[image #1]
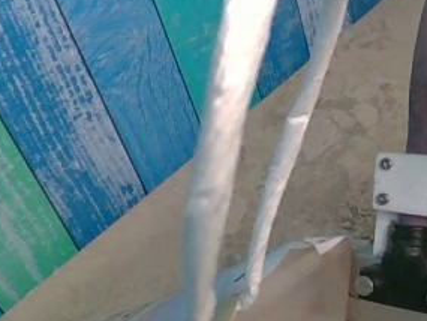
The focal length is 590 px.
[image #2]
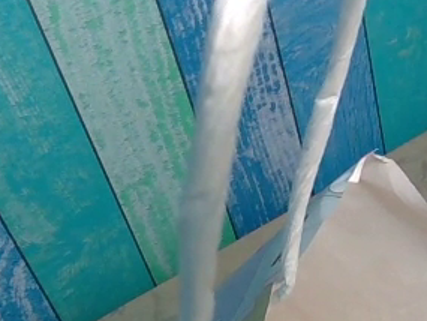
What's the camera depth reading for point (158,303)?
52.9 cm
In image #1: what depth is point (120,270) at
52.5 cm
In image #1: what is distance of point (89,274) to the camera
53.1 cm
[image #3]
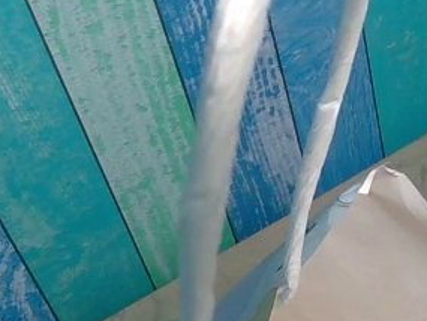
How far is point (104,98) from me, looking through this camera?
48.1 cm
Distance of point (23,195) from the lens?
47.6 cm
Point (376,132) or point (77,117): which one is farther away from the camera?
point (376,132)
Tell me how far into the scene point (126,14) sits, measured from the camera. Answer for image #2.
46.5 cm
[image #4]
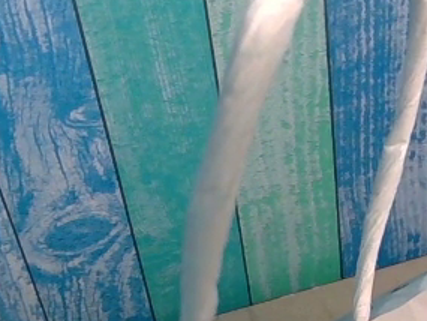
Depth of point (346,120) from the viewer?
51.8 cm
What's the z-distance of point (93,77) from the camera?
44.6 cm
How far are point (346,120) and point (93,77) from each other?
22.1 cm
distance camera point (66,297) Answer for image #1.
51.5 cm
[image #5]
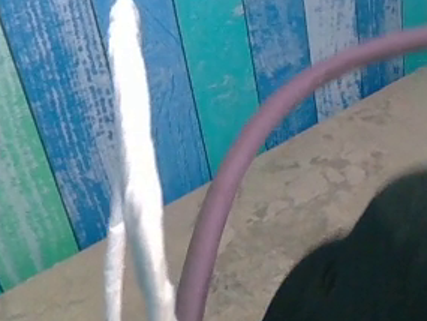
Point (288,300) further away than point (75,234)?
no
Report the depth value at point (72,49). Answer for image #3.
45.4 cm
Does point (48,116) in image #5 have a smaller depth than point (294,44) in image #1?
yes
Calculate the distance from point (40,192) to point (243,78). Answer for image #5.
28.7 cm
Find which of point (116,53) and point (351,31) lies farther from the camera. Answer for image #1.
point (351,31)
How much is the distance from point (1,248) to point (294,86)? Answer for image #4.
28.1 cm
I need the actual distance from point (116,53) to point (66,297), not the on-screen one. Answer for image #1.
23.4 cm
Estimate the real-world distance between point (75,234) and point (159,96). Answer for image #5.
18.2 cm
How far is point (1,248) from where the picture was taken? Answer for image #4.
48.3 cm
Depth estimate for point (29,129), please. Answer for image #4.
44.9 cm
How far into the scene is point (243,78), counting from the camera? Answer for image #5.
73.3 cm
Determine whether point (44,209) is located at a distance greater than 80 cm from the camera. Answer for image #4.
no
